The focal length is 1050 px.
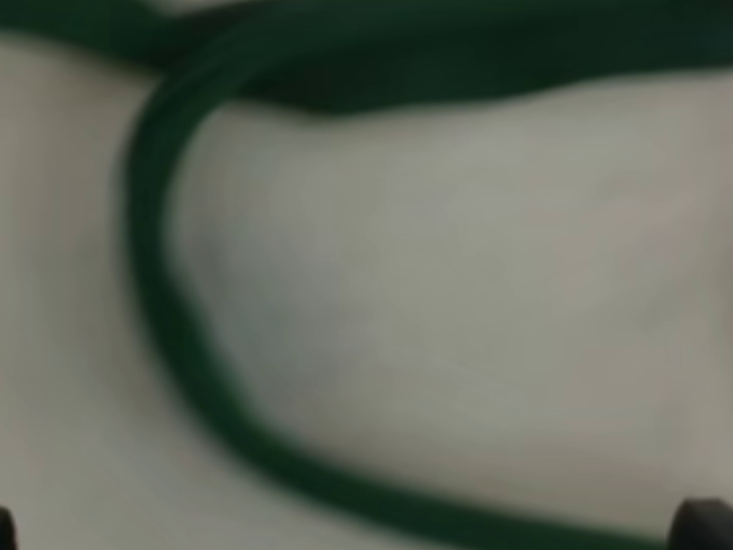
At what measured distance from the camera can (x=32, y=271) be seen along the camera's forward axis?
30.3 centimetres

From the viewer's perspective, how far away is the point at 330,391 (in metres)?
0.296

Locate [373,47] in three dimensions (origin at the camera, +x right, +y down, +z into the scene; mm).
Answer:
(2, -61, 286)

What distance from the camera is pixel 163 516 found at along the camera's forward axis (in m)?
0.302

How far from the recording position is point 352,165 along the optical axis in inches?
11.44

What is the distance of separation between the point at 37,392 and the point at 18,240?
45mm

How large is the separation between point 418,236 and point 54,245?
10.6 cm

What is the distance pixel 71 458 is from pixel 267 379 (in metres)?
0.063

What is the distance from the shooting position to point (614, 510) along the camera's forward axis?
298mm

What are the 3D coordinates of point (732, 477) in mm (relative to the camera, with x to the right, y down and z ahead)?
(102, 57, 299)

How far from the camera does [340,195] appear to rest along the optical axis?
0.955ft

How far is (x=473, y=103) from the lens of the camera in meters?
0.290

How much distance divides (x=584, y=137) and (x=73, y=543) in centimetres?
18.4

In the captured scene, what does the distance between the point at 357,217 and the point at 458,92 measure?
43mm

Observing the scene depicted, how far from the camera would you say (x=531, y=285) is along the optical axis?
0.294 m

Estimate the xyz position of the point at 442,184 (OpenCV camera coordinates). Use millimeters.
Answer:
(21, -25, 291)

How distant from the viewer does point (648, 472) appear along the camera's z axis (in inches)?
11.70

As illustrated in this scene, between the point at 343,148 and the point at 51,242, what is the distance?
3.56 inches
